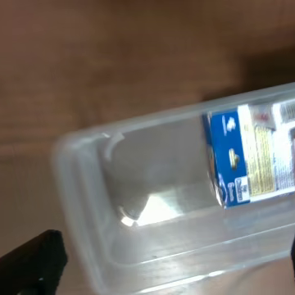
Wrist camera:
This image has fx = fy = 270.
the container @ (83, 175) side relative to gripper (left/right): left
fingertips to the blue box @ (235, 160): 18.3 cm
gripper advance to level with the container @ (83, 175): 17.0 cm
